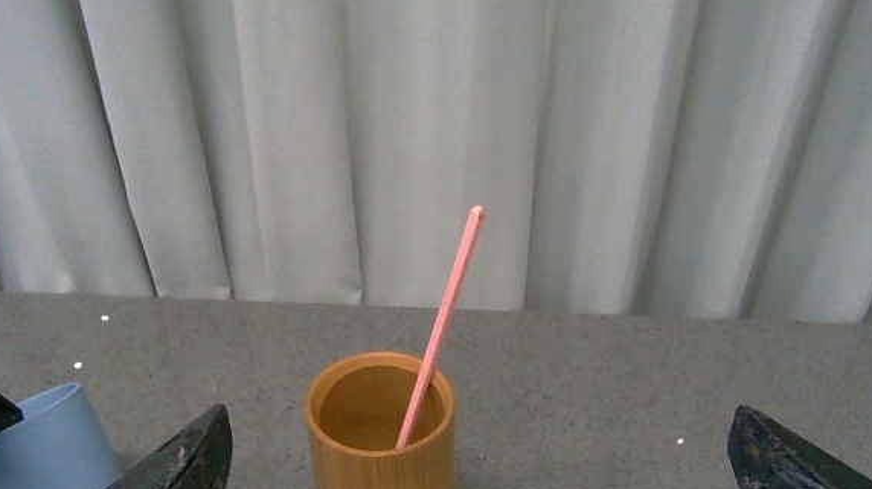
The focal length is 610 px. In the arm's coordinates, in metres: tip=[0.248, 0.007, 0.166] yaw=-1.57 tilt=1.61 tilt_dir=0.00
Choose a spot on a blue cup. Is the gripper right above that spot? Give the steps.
Blue cup: pixel (26, 476)
Spot straight below the gripper: below the image
Gap right in the image ≈ -0.237 m
Gap up in the image ≈ 0.173 m
Image right, in the arm's axes = (cos(yaw), sin(yaw)) = (cos(-1.57), sin(-1.57)) = (0.001, -1.000)
Image up, in the arm's axes = (-sin(yaw), cos(yaw)) = (1.000, 0.001)
Move = gap right × image right + gap up × image up = -0.237 × (0.001, -1.000) + 0.173 × (1.000, 0.001) = (0.173, 0.237) m
Target = tip + move = (0.248, 0.007) + (0.173, 0.237) = (0.421, 0.244) m
Length of the move = √(0.173² + 0.237²) = 0.293 m
Lined up (within 0.02 m)? 0.293 ≥ 0.02, so no
